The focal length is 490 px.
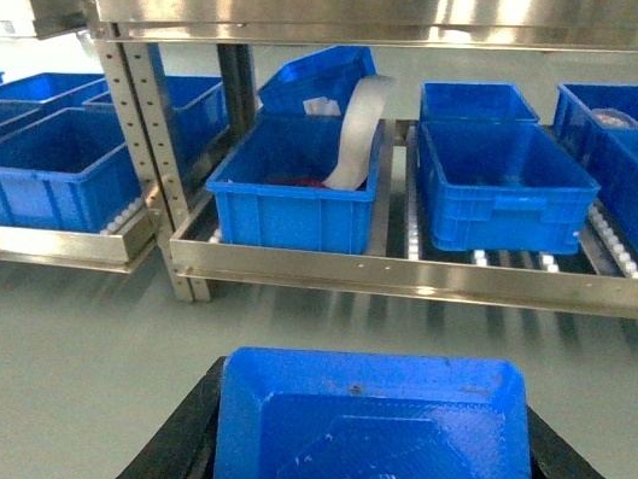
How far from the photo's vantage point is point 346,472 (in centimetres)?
6.4

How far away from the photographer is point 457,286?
1063 mm

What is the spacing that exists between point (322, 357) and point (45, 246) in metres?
1.319

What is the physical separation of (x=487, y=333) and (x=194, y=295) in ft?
2.800

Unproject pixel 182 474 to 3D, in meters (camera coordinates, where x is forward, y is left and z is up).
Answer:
(0.065, 0.019, -0.032)

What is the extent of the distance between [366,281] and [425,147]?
0.428 meters

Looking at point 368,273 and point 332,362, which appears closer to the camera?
point 332,362

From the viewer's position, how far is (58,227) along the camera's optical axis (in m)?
1.201

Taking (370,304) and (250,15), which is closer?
(250,15)

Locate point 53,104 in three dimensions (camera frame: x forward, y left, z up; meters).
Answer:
(1.630, 0.893, 0.455)

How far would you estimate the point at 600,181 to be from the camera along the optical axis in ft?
4.407

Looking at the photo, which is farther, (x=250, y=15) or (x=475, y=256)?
(x=475, y=256)

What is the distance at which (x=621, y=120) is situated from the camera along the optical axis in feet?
4.916

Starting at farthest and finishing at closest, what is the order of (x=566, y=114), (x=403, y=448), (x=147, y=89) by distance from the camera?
(x=566, y=114) > (x=147, y=89) > (x=403, y=448)

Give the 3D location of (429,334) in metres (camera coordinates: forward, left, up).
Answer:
(1.360, -0.310, -0.268)

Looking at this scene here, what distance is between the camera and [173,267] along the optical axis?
1.363 meters

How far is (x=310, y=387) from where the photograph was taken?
6.5 cm

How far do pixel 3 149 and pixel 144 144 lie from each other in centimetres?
48.2

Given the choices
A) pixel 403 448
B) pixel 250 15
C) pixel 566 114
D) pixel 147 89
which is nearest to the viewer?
pixel 403 448

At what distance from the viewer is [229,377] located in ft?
0.236

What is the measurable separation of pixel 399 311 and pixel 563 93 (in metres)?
0.964

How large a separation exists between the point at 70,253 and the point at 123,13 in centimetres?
63.3

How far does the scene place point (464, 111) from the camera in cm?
177.3
